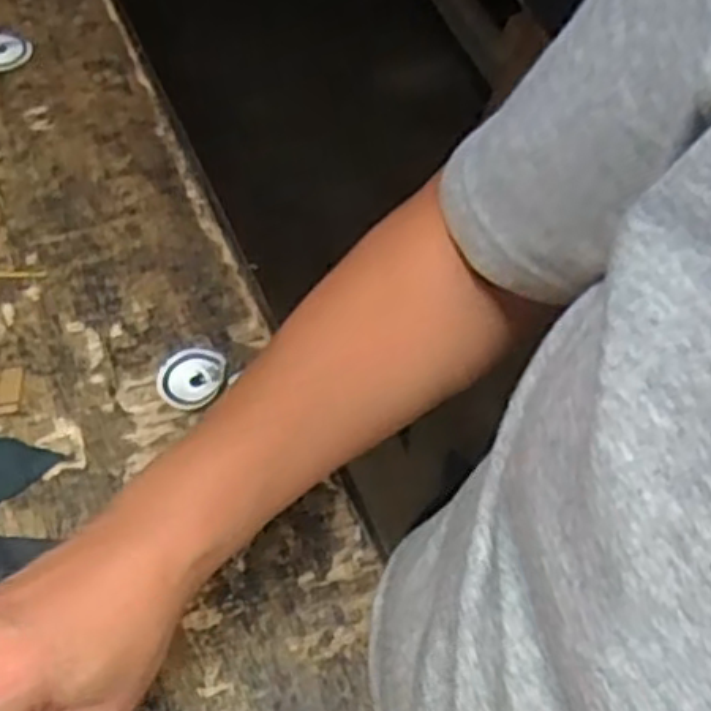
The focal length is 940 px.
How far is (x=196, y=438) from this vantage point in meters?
0.348

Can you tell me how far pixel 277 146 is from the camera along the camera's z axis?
1.705m

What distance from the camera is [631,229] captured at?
0.838ft

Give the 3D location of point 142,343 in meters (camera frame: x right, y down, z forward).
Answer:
(-0.111, -0.006, 0.480)

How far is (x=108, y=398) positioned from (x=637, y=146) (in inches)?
10.76

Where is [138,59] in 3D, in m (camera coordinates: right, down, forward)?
(-0.143, -0.189, 0.626)

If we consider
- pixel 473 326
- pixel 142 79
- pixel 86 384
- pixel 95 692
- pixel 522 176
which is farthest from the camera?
pixel 142 79

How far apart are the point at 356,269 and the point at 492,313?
0.188 feet

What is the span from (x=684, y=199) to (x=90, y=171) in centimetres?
39.5

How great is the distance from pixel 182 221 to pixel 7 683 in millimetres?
318

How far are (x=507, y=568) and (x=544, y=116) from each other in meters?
0.144

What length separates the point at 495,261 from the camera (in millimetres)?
360

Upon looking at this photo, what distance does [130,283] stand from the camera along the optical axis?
0.504 m

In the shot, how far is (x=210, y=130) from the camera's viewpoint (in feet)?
5.567

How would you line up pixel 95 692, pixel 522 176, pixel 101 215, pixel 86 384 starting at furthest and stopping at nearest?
pixel 101 215 → pixel 86 384 → pixel 522 176 → pixel 95 692

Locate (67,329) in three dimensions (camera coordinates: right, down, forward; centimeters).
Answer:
(-15.1, -1.3, 48.0)

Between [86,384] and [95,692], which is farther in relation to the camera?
[86,384]

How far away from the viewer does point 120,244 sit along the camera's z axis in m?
0.520

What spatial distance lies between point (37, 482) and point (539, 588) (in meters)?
0.251

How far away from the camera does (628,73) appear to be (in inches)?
11.29

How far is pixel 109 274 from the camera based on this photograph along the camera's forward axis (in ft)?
1.661

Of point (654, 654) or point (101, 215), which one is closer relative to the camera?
point (654, 654)
